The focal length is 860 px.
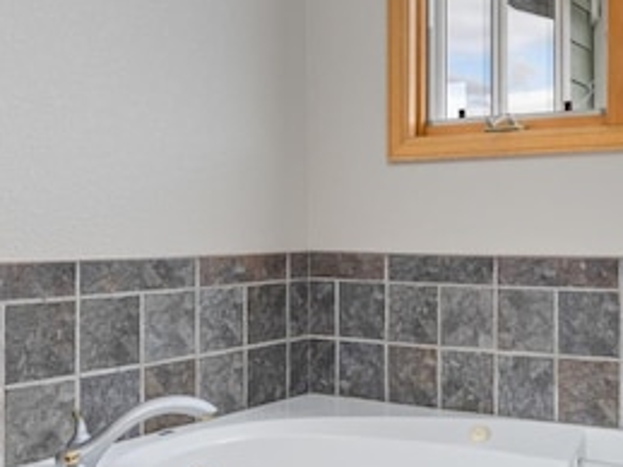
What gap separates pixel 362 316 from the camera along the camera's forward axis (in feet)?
7.71

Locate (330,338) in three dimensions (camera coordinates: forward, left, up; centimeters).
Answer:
(242, -6, -29)

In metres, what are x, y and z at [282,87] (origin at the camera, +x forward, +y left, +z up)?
(2.40, 0.07, 0.40)

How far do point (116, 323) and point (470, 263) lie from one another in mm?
834

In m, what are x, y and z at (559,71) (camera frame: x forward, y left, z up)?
(2.08, -0.62, 0.41)

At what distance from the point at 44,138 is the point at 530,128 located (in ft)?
3.57

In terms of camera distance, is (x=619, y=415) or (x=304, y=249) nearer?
(x=619, y=415)

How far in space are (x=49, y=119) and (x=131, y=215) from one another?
10.9 inches

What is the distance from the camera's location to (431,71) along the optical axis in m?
2.32

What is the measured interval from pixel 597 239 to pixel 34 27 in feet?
4.19

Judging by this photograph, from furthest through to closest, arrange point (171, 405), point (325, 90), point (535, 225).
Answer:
point (325, 90)
point (535, 225)
point (171, 405)

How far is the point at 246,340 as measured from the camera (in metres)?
2.29

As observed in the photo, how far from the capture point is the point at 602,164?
1.92 meters

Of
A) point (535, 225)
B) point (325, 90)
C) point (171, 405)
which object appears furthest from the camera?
point (325, 90)

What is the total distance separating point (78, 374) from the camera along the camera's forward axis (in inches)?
76.0

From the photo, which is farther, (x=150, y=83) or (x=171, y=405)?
(x=150, y=83)

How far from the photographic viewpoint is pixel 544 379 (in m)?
1.99

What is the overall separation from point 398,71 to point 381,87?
71 mm

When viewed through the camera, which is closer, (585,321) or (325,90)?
(585,321)

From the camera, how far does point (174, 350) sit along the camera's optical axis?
2.12 m

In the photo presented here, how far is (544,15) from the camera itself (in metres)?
2.14

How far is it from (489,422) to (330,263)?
675 mm

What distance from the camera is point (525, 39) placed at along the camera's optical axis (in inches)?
86.2
